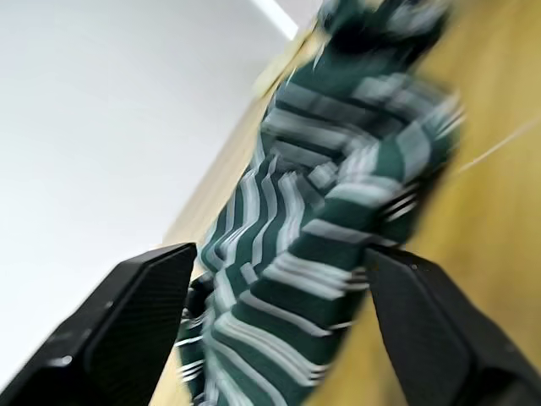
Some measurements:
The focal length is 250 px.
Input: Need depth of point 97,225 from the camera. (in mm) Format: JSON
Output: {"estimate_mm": 570}
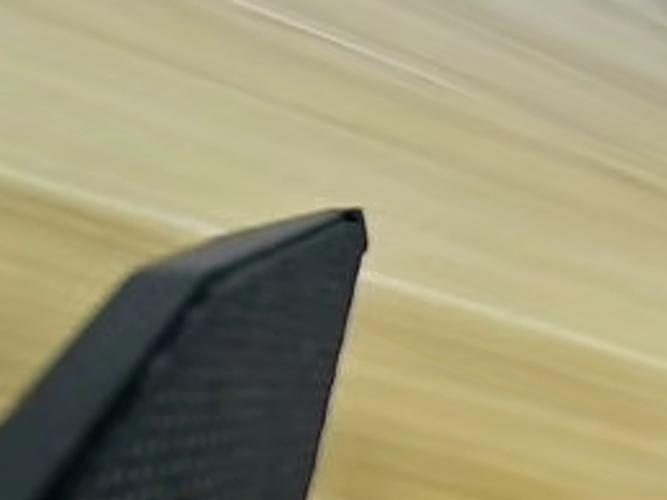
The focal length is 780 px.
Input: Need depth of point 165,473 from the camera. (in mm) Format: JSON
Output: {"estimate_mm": 67}
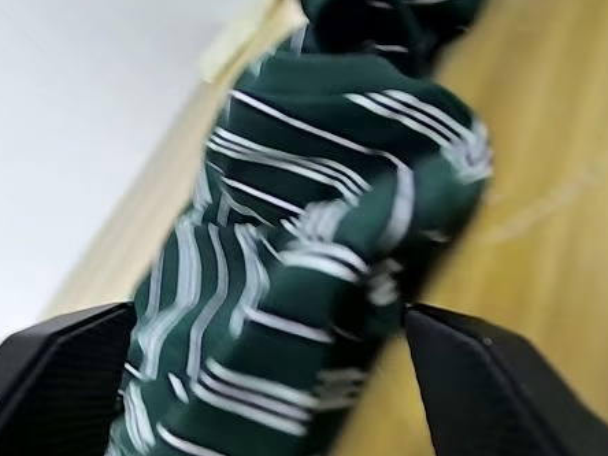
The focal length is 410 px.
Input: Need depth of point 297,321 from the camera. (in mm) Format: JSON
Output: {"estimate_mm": 131}
